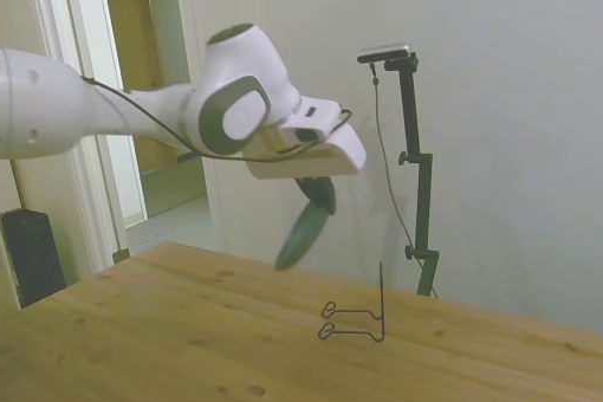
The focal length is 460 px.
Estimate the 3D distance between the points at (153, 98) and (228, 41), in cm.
13.8
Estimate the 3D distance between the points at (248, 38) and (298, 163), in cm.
21.0
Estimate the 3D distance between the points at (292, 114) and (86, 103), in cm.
28.1
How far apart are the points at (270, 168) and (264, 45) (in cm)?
21.7
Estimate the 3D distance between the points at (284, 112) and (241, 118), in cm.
8.4
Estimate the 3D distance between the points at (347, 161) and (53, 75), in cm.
39.8
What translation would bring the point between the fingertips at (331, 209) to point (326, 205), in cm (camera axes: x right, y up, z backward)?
-1.2, 0.9, 2.2
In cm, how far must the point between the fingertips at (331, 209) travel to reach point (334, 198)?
2.7
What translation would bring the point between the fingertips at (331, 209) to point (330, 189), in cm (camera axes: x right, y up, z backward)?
-0.9, 3.4, 3.3
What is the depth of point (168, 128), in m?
0.63
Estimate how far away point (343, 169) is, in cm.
67.1
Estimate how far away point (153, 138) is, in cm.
66.2
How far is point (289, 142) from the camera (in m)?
0.65
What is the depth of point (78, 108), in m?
0.47
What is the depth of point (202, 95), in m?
0.58
